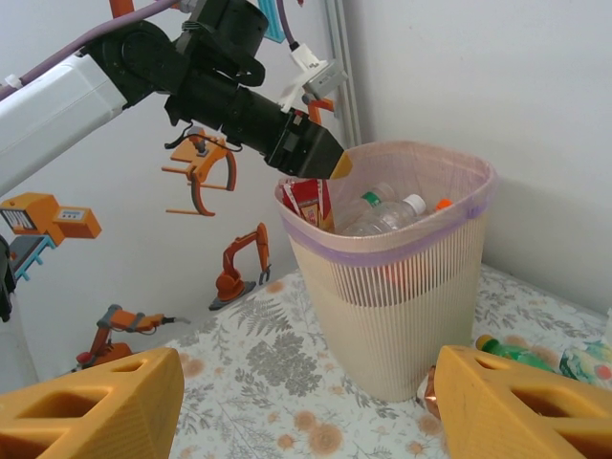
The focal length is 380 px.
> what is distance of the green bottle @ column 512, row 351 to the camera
Maybe 20.2 inches.
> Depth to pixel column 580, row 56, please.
Maybe 20.2 inches.
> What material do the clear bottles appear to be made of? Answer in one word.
Plastic
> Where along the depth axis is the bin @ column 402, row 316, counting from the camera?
About 17.3 inches.
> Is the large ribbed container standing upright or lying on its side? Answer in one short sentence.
It is standing upright.
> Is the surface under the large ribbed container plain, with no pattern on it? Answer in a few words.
No, it's patterned.
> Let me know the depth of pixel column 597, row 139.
Somewhere near 21.1 inches.
